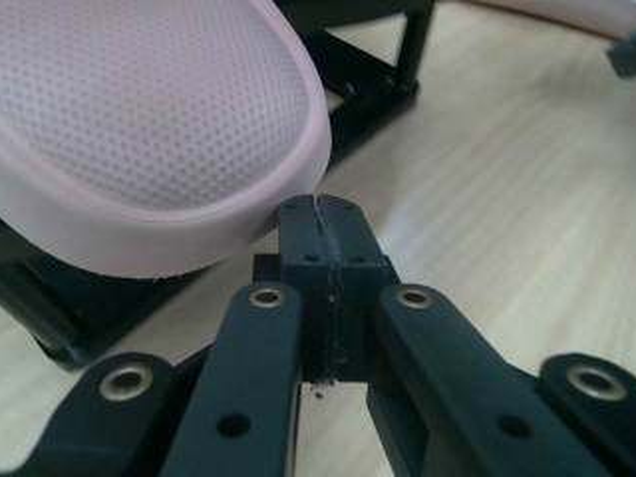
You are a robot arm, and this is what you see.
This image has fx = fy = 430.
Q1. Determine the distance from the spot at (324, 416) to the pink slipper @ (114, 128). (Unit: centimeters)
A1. 13.9cm

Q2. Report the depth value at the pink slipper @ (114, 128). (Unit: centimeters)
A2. 9.7cm

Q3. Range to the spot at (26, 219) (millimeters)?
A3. 89mm

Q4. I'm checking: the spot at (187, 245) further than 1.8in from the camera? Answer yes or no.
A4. yes

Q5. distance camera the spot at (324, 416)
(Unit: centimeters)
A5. 18.0cm

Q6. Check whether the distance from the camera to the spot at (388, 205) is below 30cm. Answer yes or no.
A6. yes

